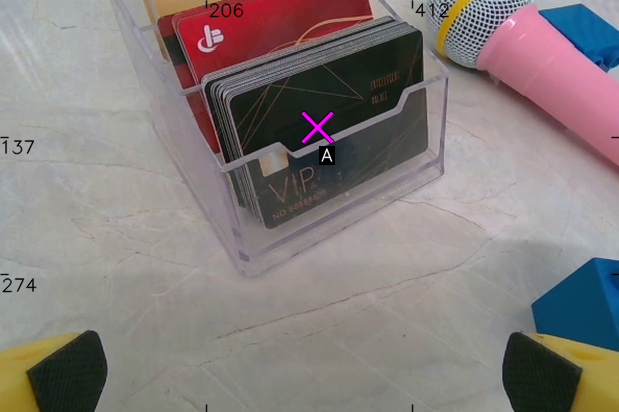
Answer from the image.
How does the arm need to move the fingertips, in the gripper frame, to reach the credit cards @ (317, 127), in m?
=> right 0.005 metres, up 0.032 metres, forward 0.077 metres
